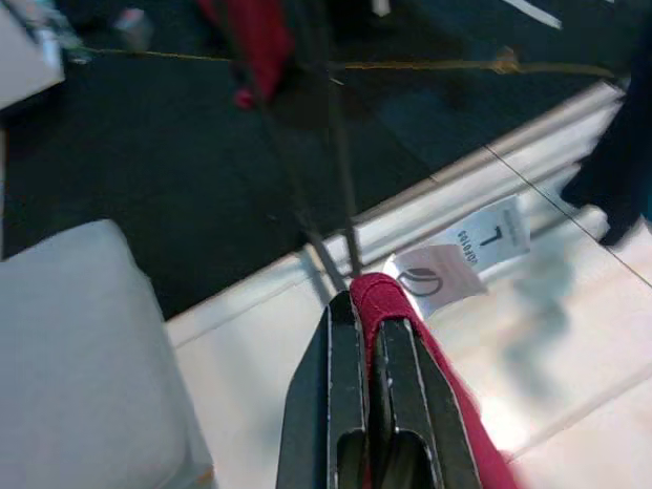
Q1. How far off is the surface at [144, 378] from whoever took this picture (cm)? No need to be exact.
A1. 62 centimeters

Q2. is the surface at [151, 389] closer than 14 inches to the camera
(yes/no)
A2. no

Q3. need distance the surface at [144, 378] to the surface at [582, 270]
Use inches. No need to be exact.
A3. 34 inches

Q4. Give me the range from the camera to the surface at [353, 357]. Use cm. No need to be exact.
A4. 8 centimeters

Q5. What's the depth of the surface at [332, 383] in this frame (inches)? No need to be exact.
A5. 3 inches

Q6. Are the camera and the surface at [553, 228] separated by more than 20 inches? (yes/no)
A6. yes

